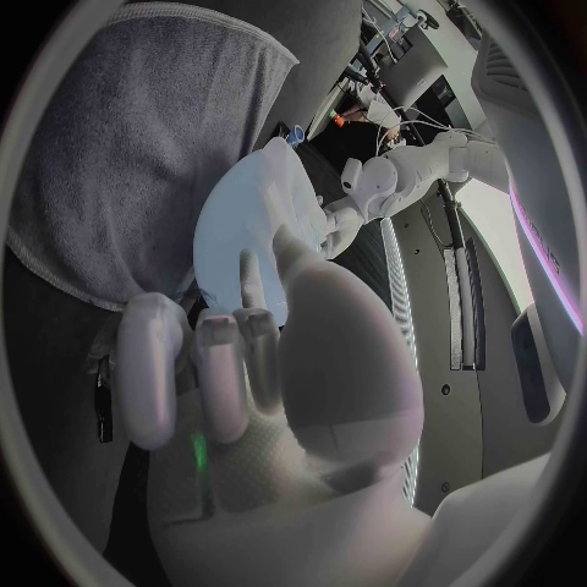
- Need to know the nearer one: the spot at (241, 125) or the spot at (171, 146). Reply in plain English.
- Of the spot at (241, 125) and the spot at (171, 146), nearest the camera position is the spot at (171, 146).
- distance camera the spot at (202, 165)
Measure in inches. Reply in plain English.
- The distance from the camera to the spot at (202, 165) is 5.2 inches.
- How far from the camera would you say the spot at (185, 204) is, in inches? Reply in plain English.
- Seen from the camera, the spot at (185, 204) lies at a depth of 5.5 inches.
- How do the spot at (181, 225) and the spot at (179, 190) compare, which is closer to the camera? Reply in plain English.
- Of the spot at (181, 225) and the spot at (179, 190), the camera is closer to the spot at (179, 190).
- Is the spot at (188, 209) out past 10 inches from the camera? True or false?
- false
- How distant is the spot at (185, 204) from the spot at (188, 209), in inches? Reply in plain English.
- The distance separating the spot at (188, 209) and the spot at (185, 204) is roughly 0.5 inches.
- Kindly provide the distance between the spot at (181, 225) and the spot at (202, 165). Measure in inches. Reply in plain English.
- The straight-line distance between the spot at (181, 225) and the spot at (202, 165) is 2.3 inches.
